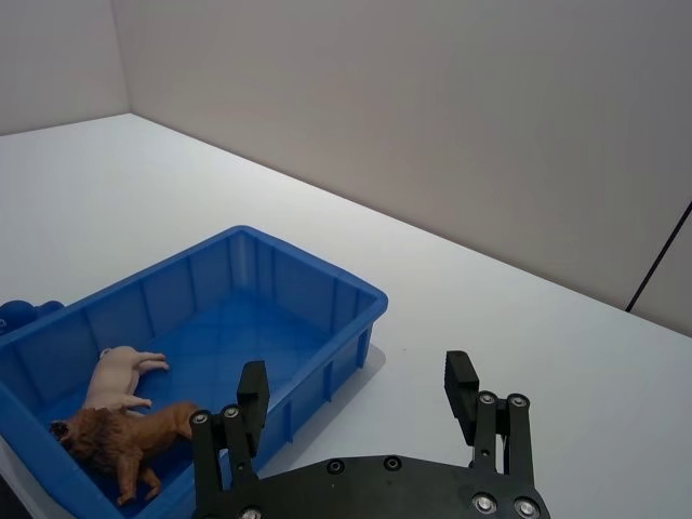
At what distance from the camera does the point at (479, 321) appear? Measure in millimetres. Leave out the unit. 447
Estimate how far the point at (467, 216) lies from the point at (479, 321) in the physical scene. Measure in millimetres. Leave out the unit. 169
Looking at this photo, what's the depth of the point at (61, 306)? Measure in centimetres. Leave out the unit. 37.5
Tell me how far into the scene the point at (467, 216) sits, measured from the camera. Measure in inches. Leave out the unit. 22.1
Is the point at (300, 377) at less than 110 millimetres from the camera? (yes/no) no
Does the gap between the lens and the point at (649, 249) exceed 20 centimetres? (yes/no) yes
